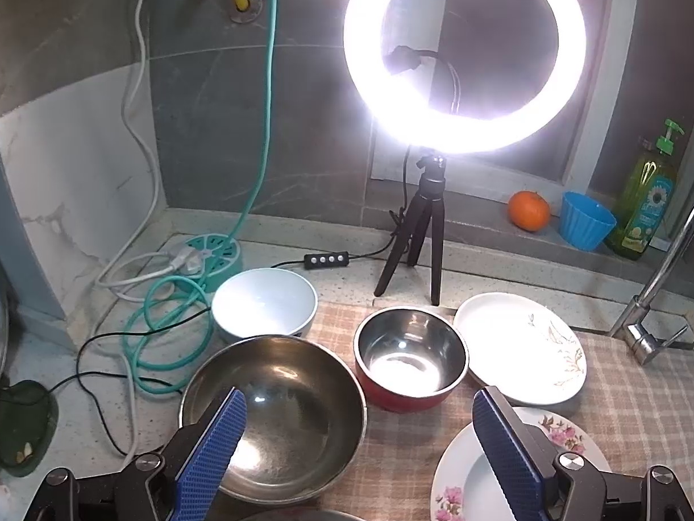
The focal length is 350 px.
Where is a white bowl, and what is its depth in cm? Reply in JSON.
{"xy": [260, 301], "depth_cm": 38.2}
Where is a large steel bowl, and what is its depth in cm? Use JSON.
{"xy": [304, 433], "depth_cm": 27.0}
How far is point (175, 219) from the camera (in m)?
0.563
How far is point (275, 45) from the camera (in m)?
0.373
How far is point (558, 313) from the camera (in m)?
0.519
